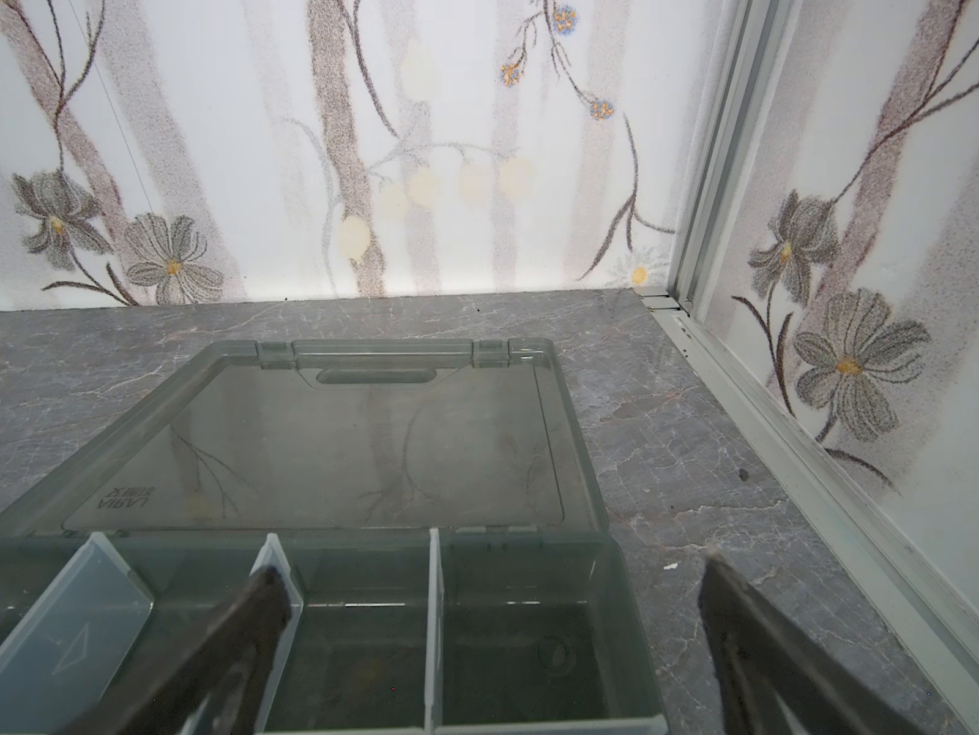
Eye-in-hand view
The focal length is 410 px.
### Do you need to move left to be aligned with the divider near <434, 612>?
yes

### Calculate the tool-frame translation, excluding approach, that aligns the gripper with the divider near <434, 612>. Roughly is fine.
left by 2cm, down by 5cm

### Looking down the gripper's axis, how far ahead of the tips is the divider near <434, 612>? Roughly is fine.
about 3cm

